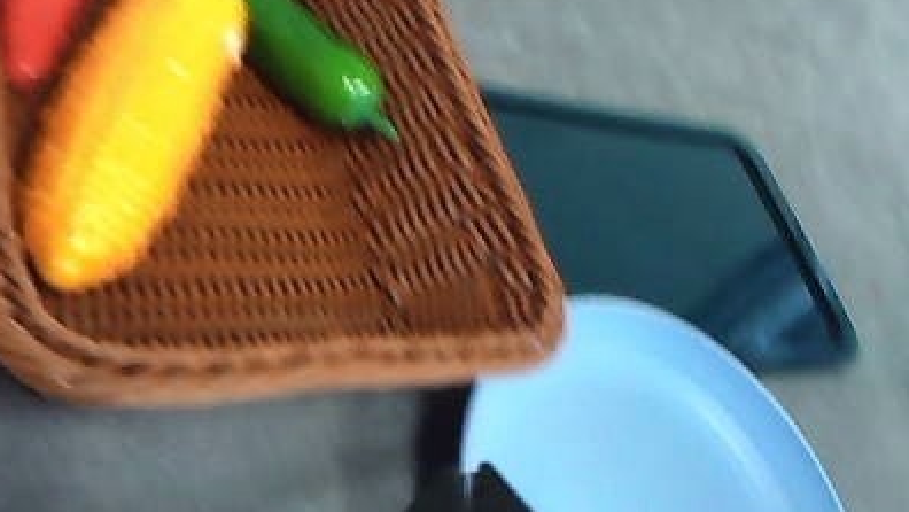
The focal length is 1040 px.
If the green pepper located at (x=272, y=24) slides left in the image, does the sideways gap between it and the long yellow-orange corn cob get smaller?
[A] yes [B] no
[A]
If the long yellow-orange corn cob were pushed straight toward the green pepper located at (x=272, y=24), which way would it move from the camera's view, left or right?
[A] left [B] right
[B]
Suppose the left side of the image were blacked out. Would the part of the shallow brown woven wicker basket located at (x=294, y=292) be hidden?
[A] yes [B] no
[A]
